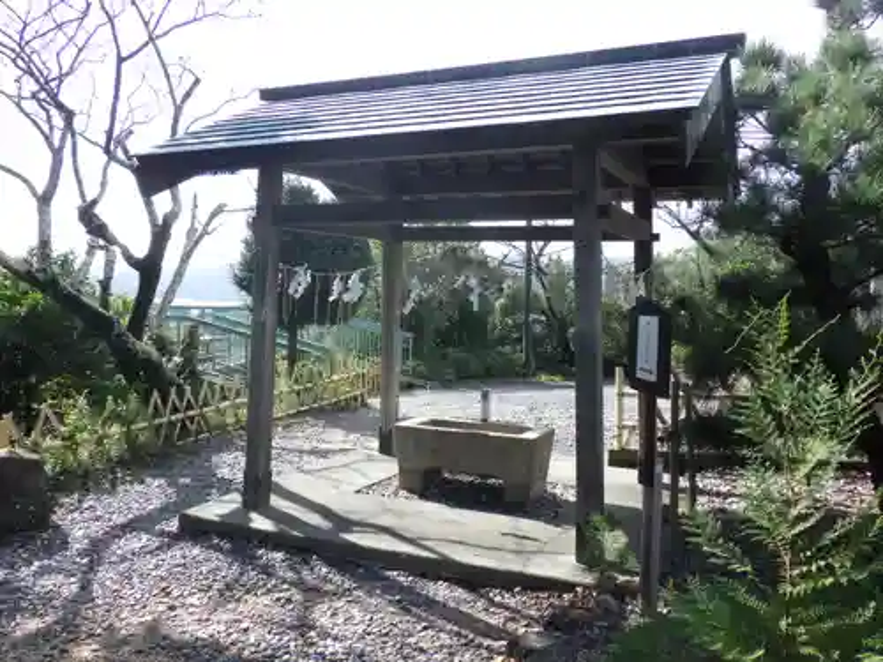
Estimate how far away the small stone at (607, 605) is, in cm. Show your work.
Edges: (595, 604), (620, 604)
True size ≈ 13.0 cm
Size in pixels = 620 − 595 = 25 px
Focal length ≈ 760 px
Depth = focal length × true size ÷ size in pixels = 760 × 13.0 ÷ 25 = 395.2 cm
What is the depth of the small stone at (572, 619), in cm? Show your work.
Edges: (545, 617), (592, 622)
True size ≈ 24.0 cm
Size in pixels = √((592 − 545)² + (622 − 617)²) = 47 px
Depth = focal length × true size ÷ size in pixels = 760 × 24.0 ÷ 47 = 388.1 cm
